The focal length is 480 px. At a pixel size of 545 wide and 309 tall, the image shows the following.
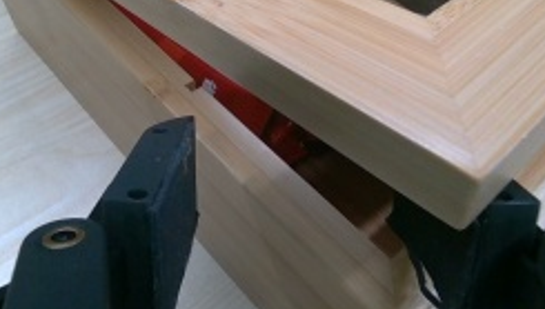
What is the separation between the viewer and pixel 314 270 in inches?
4.39

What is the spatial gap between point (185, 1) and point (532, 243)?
7.2 centimetres

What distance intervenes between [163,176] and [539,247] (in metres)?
0.059

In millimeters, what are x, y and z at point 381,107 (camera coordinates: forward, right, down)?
(70, 16, -7)

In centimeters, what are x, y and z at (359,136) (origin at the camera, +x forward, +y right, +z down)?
(7.3, 1.3, -0.3)

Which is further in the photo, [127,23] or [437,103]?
[127,23]

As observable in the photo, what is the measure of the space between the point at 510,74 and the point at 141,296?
0.067m

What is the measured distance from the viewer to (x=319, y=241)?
0.351ft

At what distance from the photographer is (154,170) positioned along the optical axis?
0.268 feet

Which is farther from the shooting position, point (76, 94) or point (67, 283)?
point (76, 94)

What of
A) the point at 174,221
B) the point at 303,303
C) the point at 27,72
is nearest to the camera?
the point at 174,221

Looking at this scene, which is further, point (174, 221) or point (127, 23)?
point (127, 23)

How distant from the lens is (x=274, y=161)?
116 millimetres

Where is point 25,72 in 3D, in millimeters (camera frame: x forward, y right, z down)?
(229, -120, -40)

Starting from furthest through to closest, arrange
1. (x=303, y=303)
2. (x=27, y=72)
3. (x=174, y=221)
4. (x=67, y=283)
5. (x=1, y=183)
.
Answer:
(x=27, y=72), (x=1, y=183), (x=303, y=303), (x=174, y=221), (x=67, y=283)

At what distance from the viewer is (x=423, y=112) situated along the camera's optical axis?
0.228 feet

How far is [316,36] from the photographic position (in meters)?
0.081

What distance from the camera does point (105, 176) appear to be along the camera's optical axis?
19.9cm

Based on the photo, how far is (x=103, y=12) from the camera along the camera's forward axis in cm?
14.4

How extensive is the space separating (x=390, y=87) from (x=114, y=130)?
142 millimetres

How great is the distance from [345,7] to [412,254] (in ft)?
0.152

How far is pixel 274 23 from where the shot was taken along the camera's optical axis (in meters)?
0.084
